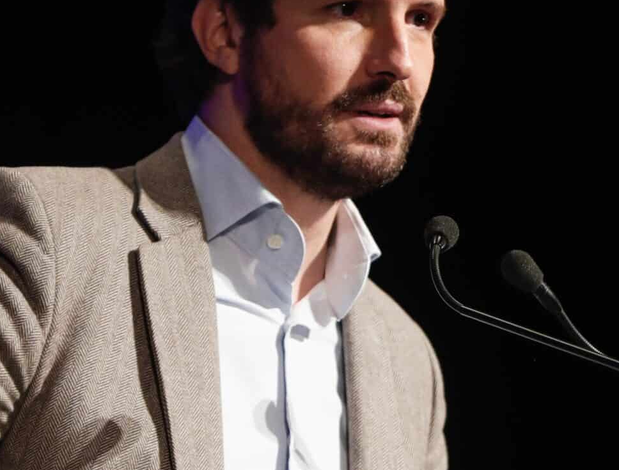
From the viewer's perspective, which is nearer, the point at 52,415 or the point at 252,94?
the point at 52,415

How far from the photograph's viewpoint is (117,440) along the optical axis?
4.12 m

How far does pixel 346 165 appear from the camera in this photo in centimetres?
500

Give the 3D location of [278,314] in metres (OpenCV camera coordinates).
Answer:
(-0.05, 0.12, 4.80)

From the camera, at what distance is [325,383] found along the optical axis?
482cm

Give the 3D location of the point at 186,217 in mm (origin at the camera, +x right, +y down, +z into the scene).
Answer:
(-177, -25, 4713)

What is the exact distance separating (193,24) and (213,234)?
30.4 inches

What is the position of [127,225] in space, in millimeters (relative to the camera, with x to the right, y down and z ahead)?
(-255, -13, 4578)

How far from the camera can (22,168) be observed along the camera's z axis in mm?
4476

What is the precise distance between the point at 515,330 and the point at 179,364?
0.51 metres

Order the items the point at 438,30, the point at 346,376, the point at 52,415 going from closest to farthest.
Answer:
the point at 52,415
the point at 346,376
the point at 438,30

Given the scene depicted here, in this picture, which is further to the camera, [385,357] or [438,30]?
[438,30]

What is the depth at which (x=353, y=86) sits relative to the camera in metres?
5.03

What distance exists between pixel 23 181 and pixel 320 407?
61 cm

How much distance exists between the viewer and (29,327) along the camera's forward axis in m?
4.14

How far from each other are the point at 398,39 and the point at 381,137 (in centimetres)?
15

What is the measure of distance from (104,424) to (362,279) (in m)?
0.99

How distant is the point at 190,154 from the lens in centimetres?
505

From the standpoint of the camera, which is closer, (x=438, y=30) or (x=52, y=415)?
(x=52, y=415)

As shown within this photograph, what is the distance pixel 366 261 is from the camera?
506 cm

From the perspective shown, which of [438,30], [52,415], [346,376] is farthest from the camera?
[438,30]

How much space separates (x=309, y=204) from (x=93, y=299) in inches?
34.0

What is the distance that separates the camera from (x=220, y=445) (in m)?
4.24
